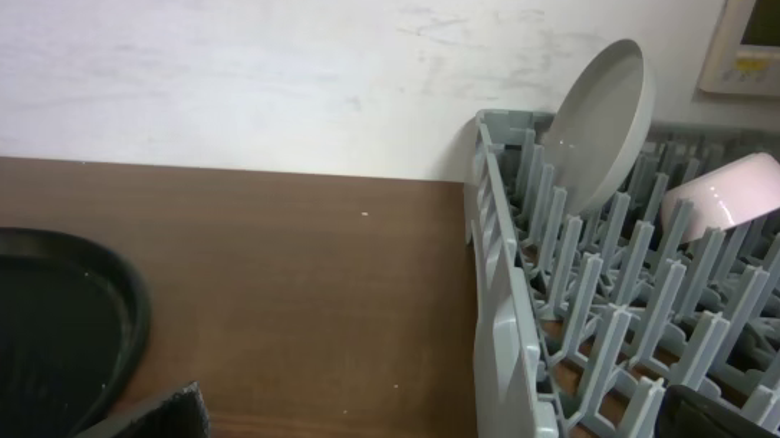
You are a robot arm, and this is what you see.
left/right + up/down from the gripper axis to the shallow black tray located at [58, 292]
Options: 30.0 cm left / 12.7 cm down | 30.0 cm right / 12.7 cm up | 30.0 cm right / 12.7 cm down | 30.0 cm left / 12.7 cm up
30.0 cm left / 12.7 cm down
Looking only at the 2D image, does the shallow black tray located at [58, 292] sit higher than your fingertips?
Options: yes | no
yes
